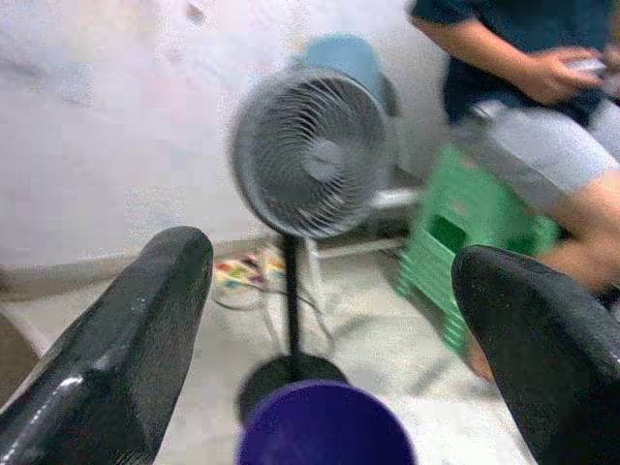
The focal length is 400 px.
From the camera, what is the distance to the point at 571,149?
80.3cm

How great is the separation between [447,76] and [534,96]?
0.216 meters

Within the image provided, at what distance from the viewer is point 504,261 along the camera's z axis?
85 millimetres

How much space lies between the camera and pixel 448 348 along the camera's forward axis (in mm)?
1138

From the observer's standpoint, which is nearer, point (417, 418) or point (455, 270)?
point (455, 270)

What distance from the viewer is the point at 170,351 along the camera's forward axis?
0.071 m

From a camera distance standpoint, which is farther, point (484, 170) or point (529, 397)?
point (484, 170)

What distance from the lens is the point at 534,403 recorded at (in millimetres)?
71

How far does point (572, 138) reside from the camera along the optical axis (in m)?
0.815

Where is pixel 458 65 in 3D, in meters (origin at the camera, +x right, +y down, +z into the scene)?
(0.347, -0.398, 0.927)

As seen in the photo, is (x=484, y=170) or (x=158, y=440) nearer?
(x=158, y=440)

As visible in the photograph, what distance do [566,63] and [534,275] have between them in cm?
92.8

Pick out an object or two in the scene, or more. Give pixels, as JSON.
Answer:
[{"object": "bin", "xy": [324, 425]}]

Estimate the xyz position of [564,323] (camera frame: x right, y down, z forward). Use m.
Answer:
(0.041, 0.015, 0.064)

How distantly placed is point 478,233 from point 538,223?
0.140 metres

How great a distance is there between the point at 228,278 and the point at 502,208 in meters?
0.893

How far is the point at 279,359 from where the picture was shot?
1.033 m

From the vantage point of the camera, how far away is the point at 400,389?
1009 millimetres
